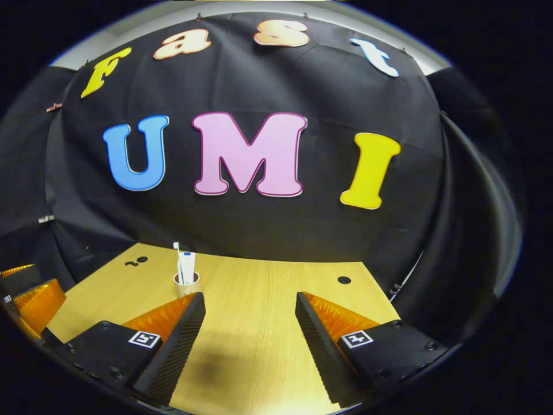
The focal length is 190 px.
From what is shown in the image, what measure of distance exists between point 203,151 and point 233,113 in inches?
6.61

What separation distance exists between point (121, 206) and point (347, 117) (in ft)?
3.146

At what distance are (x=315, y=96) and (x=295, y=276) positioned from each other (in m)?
0.727

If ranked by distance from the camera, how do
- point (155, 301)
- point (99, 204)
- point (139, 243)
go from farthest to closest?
point (139, 243) > point (99, 204) > point (155, 301)

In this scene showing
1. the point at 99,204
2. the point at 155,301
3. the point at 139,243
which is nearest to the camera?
the point at 155,301

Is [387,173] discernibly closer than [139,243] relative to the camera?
Yes

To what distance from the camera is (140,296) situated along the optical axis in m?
0.413

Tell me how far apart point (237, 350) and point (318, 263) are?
55.0cm

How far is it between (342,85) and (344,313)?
0.674 meters

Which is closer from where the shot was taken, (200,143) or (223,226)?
(200,143)

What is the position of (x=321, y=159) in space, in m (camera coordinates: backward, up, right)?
(-0.578, 0.176, 0.150)

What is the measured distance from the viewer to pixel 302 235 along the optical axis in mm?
694

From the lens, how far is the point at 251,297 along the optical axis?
1.735 ft

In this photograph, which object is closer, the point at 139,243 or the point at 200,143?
the point at 200,143

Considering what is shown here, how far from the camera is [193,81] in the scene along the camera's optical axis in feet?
1.395

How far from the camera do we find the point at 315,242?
0.710 meters

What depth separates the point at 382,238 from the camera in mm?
690

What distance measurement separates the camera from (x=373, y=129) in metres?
0.520

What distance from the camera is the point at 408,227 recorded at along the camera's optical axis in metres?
0.654

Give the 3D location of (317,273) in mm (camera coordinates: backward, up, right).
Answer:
(-692, -297, 174)

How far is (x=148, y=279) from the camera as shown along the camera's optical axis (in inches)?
20.17

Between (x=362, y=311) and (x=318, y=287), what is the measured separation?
7.77 inches

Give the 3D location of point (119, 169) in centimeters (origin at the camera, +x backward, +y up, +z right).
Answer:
(-49.4, 17.1, -57.9)
